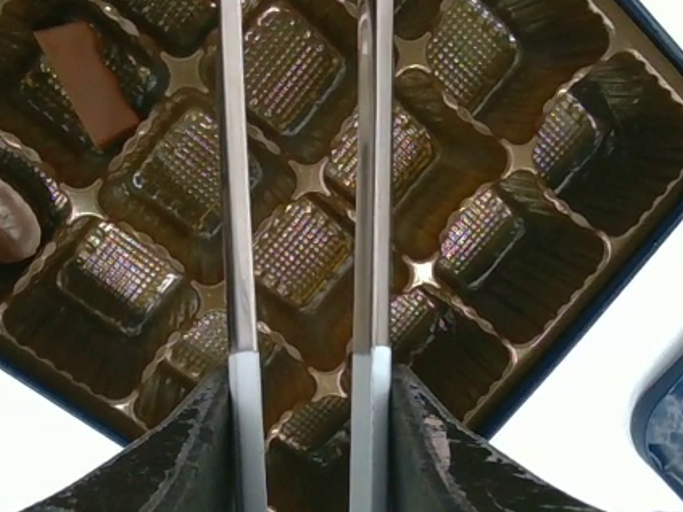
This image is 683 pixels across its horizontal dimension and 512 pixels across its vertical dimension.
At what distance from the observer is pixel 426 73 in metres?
0.190

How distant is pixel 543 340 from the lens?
21.1 cm

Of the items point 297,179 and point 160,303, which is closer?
point 297,179

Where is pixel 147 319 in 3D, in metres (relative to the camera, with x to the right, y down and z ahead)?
(-0.066, 0.022, 0.233)

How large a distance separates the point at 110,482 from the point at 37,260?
0.128 meters

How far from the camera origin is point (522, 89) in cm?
22.1

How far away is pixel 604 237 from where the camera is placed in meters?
0.210

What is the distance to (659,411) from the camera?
0.931 ft

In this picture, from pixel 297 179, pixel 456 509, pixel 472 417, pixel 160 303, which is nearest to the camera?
pixel 456 509

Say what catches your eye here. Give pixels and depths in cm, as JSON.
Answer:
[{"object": "box", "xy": [629, 147], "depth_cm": 23.0}]

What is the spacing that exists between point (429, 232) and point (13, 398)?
15.5 centimetres

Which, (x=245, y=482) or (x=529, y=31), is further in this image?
(x=529, y=31)

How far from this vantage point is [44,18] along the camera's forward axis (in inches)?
7.33

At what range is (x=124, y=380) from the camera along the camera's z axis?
20.0 centimetres

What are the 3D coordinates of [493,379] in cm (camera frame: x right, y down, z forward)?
(4.7, 3.8, 21.4)

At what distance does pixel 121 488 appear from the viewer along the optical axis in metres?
0.081

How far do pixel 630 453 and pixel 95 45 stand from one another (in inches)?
10.00

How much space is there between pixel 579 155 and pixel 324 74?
94 millimetres
